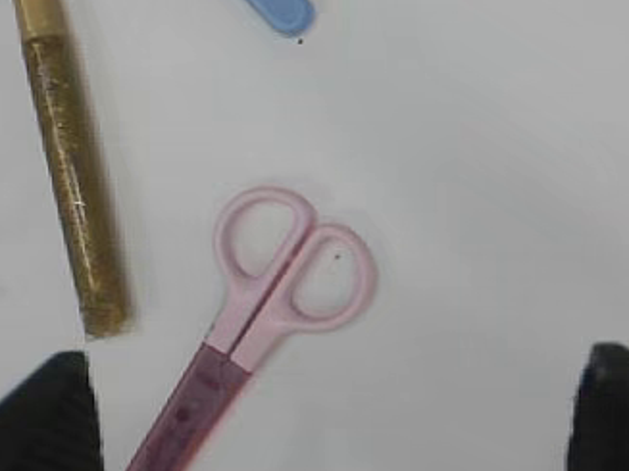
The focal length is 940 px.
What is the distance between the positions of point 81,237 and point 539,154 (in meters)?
0.146

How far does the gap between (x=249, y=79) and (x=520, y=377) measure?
5.00 inches

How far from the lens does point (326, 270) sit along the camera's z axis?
300mm

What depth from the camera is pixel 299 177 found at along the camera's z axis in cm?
30.2

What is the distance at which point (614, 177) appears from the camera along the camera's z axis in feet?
0.936

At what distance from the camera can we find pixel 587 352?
0.944ft

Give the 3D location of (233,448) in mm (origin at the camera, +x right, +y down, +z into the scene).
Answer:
(-26, 68, 307)

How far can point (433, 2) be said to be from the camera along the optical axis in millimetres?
294

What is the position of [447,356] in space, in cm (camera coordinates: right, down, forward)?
(4.1, 3.7, 29.5)

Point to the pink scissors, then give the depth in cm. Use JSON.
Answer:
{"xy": [241, 339], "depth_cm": 30.0}

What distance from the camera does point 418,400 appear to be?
29.6 centimetres

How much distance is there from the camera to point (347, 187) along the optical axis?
29.9 centimetres

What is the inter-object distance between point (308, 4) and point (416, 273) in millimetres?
92

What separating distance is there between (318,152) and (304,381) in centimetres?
7.3

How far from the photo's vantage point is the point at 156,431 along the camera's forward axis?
305mm
